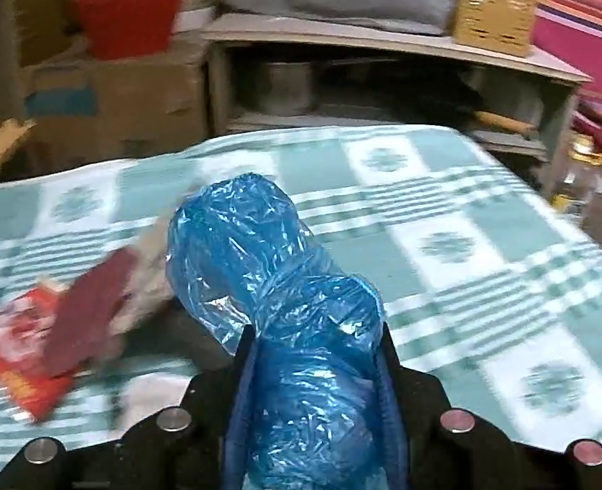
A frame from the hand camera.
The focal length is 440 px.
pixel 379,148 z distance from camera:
19.1 in.
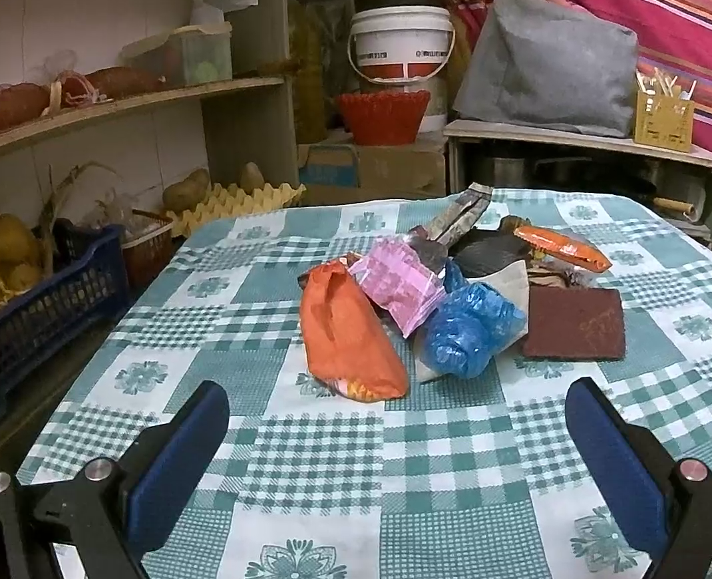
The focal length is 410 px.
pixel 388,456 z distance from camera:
8.9 in.
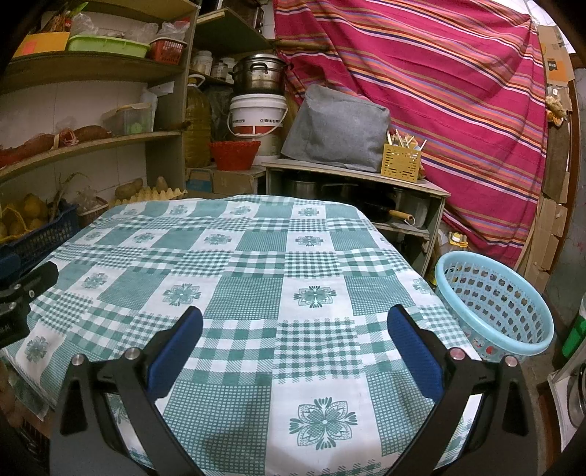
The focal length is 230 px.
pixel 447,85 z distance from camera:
31.2 in.
